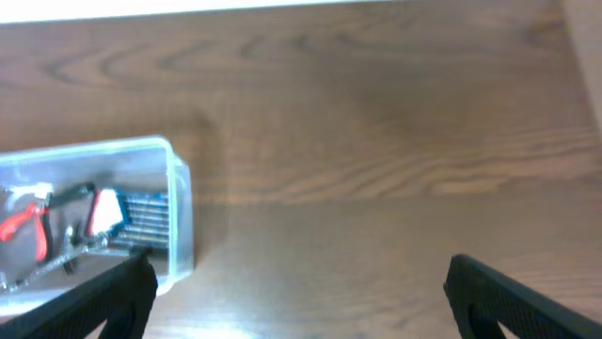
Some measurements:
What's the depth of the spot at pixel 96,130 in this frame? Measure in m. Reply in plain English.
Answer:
The depth of the spot at pixel 96,130 is 0.491 m.
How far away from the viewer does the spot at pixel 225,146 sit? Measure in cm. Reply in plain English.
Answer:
The z-distance from the camera to the spot at pixel 225,146 is 47.9 cm.
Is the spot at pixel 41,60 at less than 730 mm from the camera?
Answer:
Yep.
